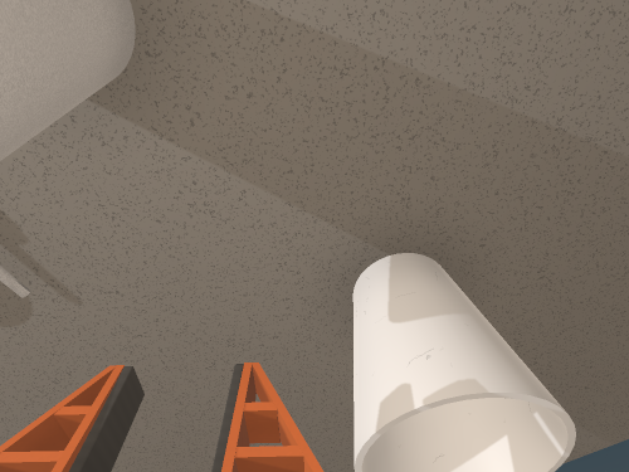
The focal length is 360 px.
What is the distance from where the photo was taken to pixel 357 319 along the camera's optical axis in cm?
19.7

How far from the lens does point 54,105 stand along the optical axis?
0.327 ft

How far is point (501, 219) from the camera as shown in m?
0.208

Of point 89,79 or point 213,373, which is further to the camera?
point 213,373

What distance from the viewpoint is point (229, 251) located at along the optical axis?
0.696ft

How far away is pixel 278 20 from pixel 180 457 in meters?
0.353

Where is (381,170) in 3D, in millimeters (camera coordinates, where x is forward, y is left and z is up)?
(190, -36, 35)

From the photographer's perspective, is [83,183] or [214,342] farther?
[214,342]

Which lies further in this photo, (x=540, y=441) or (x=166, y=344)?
(x=166, y=344)

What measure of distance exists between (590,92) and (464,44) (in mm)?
69

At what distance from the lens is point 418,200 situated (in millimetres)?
200

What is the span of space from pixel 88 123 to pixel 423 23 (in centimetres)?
16.0

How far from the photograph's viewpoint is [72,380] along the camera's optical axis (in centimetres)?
26.6

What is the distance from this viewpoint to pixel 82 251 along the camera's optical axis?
20.8cm

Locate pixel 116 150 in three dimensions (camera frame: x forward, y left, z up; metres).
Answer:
(0.179, 0.098, 0.042)

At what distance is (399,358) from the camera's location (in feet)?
0.485

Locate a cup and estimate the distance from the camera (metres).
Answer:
(437,365), 0.136 metres

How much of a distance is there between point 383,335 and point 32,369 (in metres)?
0.255
